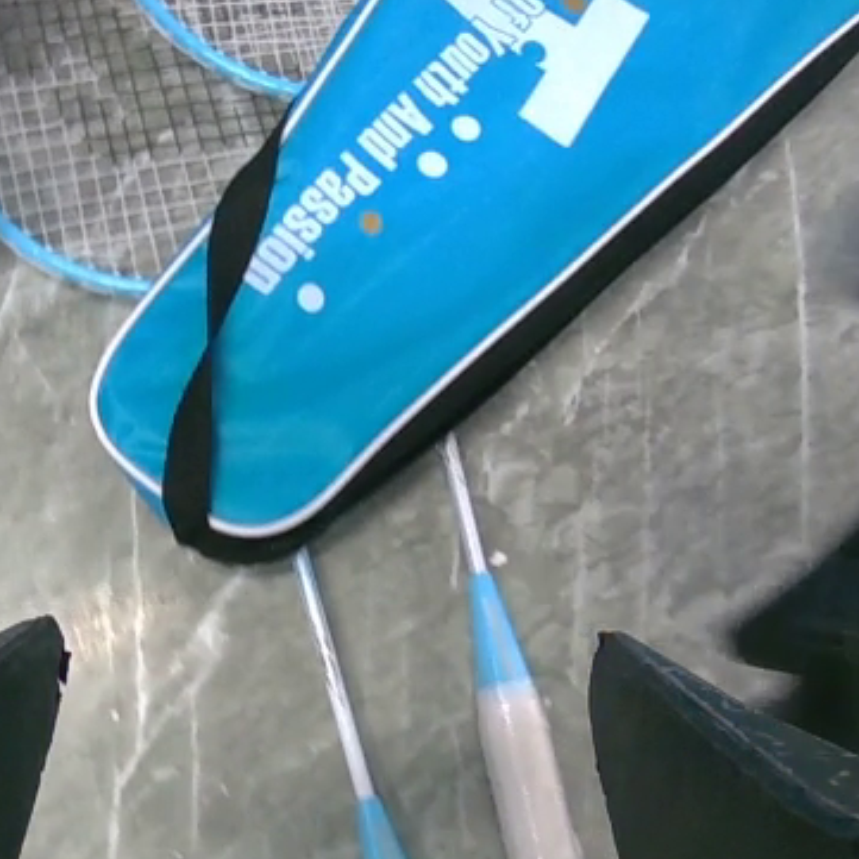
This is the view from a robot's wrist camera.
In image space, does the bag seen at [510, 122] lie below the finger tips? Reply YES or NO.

NO

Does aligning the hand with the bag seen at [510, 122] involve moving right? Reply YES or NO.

YES

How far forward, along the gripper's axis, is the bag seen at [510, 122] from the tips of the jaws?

11.6 inches

